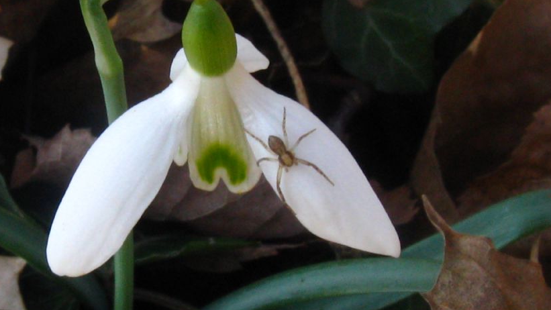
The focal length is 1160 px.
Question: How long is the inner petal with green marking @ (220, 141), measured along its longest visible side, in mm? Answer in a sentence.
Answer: Taking its longest dimension, the inner petal with green marking @ (220, 141) measures about 12 millimetres.

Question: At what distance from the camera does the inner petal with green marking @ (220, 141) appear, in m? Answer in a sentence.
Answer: In this image, the depth of the inner petal with green marking @ (220, 141) is roughly 0.12 metres.

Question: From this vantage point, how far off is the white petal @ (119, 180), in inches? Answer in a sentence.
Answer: Looking through the camera, the white petal @ (119, 180) is about 4 inches away.

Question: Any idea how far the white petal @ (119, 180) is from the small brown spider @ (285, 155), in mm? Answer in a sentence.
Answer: The white petal @ (119, 180) and the small brown spider @ (285, 155) sit about 16 millimetres from each other.

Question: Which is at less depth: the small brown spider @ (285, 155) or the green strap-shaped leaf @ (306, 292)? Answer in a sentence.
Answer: Measured from the camera, the closer of the small brown spider @ (285, 155) and the green strap-shaped leaf @ (306, 292) is the small brown spider.

